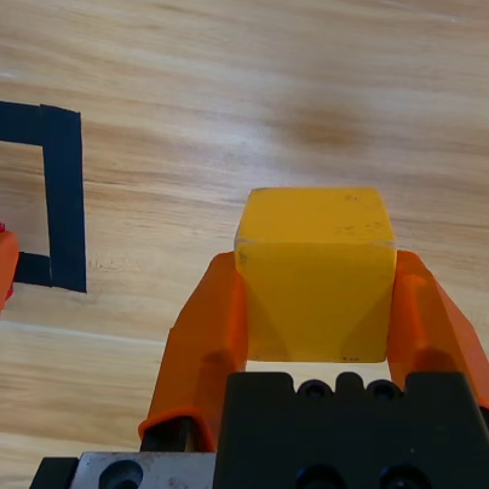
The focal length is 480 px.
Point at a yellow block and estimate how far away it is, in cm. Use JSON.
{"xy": [315, 247], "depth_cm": 12.2}
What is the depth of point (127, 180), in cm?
24.3
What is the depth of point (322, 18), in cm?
21.0
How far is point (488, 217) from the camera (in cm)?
24.6
